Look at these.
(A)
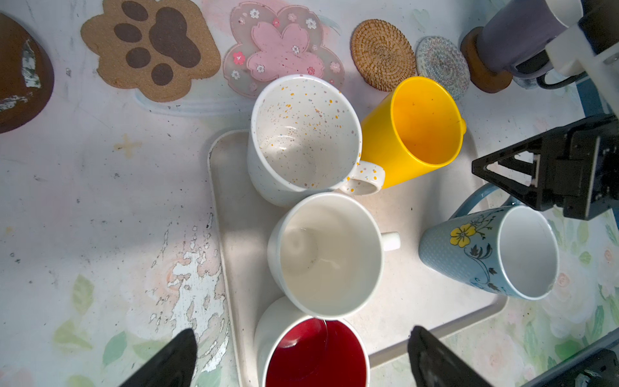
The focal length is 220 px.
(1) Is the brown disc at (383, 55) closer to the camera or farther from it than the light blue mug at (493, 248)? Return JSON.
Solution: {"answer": "farther"}
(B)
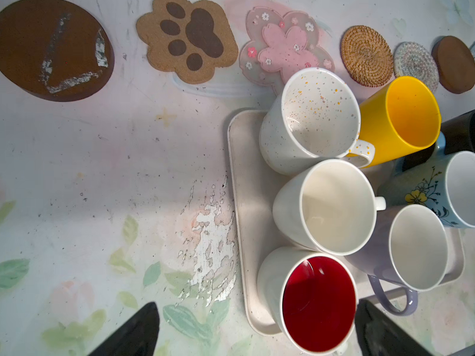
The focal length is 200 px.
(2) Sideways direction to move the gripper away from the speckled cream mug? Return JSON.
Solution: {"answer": "left"}
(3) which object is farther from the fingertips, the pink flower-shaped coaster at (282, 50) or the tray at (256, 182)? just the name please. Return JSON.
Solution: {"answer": "pink flower-shaped coaster"}
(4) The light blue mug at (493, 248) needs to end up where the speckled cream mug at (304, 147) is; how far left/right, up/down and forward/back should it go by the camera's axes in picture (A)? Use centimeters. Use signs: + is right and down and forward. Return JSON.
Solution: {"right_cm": -16.4, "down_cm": -9.8, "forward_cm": 6.5}
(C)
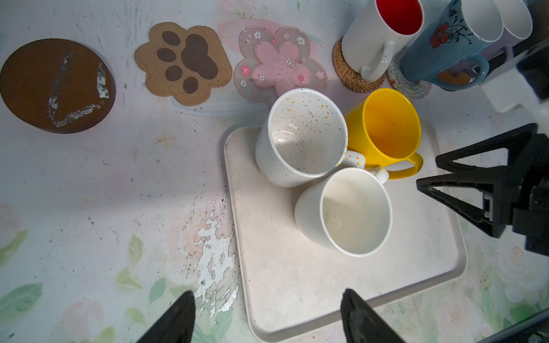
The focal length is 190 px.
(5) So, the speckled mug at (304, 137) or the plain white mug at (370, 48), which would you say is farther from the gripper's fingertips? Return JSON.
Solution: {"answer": "plain white mug"}
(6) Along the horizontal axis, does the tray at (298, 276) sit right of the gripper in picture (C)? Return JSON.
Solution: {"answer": true}
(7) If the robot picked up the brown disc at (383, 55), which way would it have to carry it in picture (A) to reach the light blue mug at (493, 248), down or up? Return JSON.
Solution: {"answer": "down"}
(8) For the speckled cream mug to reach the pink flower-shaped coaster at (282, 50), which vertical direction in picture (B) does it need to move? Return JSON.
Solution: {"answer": "up"}
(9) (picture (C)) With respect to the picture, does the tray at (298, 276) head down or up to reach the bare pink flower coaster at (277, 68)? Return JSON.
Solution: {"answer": "up"}
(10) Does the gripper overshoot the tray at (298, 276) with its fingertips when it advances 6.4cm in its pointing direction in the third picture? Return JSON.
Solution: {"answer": false}
